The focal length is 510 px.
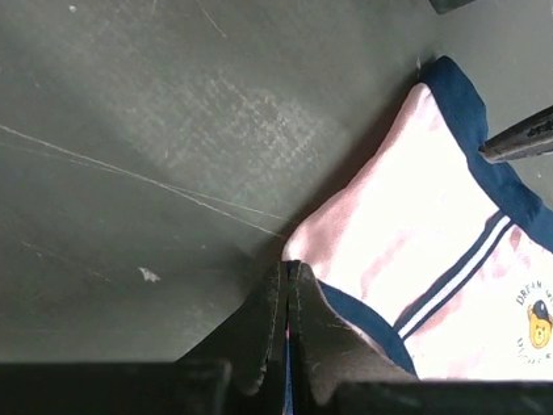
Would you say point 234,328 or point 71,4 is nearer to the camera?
point 234,328

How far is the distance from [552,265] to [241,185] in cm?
16.5

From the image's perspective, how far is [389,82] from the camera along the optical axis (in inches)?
6.72

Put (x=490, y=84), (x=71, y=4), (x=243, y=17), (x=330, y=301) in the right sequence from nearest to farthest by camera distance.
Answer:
1. (x=71, y=4)
2. (x=243, y=17)
3. (x=330, y=301)
4. (x=490, y=84)

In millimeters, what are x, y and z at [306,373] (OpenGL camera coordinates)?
(4, -24, -73)

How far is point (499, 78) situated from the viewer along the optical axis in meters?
0.20

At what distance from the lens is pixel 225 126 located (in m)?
0.14

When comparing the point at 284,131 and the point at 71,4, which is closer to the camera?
the point at 71,4

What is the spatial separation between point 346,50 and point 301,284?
0.08m

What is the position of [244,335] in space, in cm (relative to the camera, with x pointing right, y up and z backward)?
(-0.6, -2.3, -9.1)

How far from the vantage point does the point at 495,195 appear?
0.20 m

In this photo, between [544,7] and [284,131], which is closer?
[284,131]

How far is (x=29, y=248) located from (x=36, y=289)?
1.1 centimetres

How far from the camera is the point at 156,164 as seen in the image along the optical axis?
0.14m

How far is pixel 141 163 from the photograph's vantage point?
13.4 centimetres

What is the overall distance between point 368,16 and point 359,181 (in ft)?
0.17

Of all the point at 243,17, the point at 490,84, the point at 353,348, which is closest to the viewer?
the point at 353,348

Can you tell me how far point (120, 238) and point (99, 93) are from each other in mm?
37

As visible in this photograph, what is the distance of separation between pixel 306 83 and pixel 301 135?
0.052 feet

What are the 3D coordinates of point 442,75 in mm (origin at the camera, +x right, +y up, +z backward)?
(57, 46, -177)

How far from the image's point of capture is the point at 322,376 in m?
0.07

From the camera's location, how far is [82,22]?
0.12 metres

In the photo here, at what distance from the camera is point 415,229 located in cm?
18.4
